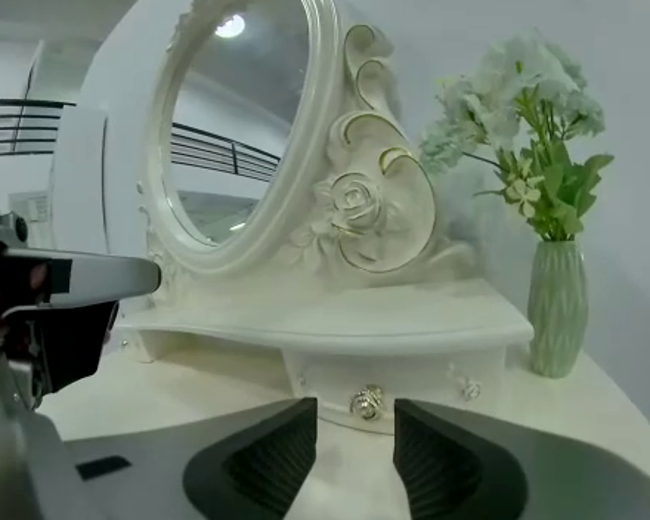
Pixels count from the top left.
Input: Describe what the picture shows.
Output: A robot gripper faces a white vanity with an oval mirror and a small drawer, with a green vase of pale flowers on the right.
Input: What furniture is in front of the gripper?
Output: It is a white dressing table with ornate carved decoration.
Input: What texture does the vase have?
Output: Ridged, faceted vertical pattern
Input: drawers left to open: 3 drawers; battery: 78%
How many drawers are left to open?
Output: 3 drawers
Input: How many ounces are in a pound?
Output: There are 16 ounces in a pound.
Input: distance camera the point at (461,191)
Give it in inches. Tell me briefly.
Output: Its depth is about 9.4 inches.
